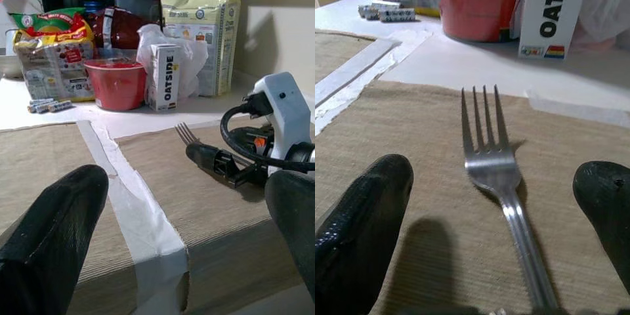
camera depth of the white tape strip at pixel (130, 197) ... 28.3 cm.
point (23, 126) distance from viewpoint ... 43.9 cm.
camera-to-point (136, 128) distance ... 44.2 cm.
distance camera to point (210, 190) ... 29.0 cm.
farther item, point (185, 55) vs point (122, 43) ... Point (122, 43).
